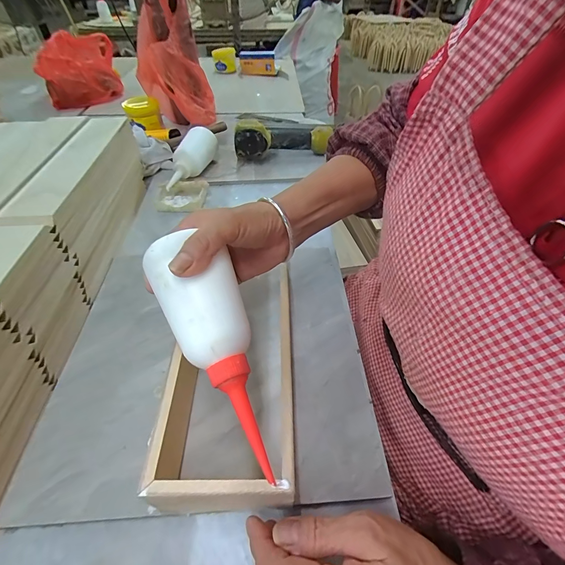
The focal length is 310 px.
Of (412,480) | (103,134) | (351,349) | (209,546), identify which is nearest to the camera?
(209,546)

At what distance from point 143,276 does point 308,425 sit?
280 millimetres

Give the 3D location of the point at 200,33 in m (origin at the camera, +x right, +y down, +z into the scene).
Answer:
(-0.455, -1.385, 1.747)

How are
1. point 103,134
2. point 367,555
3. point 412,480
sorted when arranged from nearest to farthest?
point 367,555
point 412,480
point 103,134

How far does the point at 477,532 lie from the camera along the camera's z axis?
0.24m

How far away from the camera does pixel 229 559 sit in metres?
0.23

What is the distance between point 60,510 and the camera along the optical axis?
0.24m

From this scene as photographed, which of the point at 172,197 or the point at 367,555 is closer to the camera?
the point at 367,555

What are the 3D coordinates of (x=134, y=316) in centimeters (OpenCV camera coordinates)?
(-17.1, 4.0, 36.5)

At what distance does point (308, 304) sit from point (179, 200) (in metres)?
0.31

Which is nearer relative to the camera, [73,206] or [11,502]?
[11,502]

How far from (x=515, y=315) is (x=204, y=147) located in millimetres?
579

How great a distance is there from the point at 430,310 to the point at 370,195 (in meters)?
0.18

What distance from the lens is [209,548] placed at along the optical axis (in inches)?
9.03

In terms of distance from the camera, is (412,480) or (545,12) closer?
(545,12)

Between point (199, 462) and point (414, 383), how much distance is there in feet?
0.61

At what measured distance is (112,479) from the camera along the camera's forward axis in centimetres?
25.3

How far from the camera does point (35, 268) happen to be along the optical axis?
28.8cm

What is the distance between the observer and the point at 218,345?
21.2 cm

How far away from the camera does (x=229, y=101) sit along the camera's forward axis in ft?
3.32

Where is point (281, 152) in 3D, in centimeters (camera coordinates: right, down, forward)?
(-0.3, -27.6, 66.4)

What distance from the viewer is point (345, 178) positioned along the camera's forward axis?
0.31 metres

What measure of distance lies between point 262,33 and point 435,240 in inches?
85.98
